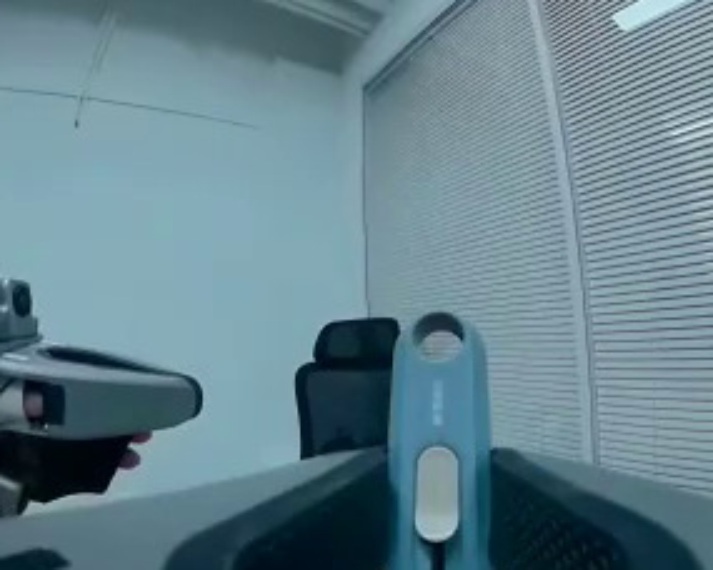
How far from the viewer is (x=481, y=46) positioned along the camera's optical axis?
46.19 inches

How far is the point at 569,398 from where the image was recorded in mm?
875

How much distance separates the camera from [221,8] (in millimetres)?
1906

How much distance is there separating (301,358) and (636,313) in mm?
1528

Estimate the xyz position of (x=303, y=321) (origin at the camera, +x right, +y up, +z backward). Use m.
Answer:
(-0.264, -0.180, -1.923)

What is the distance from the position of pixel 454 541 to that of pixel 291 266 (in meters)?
1.884

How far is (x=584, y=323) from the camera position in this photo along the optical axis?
2.690ft

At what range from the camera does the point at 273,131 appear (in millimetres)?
1972

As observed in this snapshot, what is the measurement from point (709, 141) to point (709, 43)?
241mm

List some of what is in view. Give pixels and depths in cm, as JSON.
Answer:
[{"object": "utility knife", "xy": [431, 488], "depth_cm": 9.2}]

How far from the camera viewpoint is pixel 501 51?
3.576 feet

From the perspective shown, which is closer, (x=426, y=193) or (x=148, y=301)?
(x=426, y=193)

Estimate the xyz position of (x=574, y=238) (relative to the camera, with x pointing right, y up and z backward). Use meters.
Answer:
(0.547, 0.118, -0.845)

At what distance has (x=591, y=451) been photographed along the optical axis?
784 millimetres

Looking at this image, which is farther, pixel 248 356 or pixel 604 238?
pixel 248 356

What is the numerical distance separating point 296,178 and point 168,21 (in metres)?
1.139

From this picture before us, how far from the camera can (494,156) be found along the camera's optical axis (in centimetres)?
113.0

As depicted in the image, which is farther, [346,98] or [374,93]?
[346,98]
